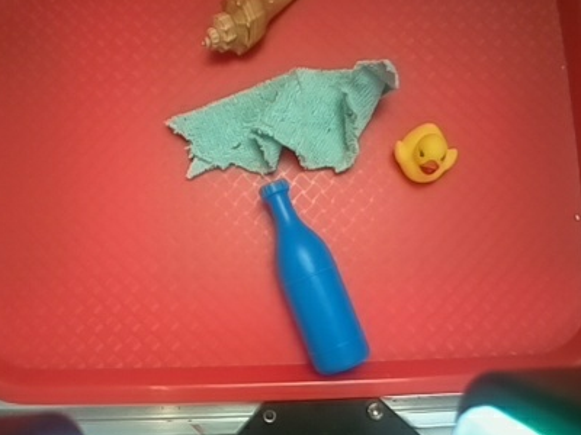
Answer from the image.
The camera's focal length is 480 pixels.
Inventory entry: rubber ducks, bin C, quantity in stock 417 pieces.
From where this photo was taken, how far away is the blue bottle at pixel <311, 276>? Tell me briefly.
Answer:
The depth of the blue bottle at pixel <311, 276> is 25.1 cm.
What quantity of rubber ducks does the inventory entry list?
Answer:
417 pieces
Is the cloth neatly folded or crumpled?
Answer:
The cloth is crumpled, with ragged edges.
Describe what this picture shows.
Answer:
A bottle, a piece of cloth, a toy duck and part of a spiral shell are spread out on a red tray, seen from above.
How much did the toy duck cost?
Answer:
I can't tell from the photo what the toy duck cost.
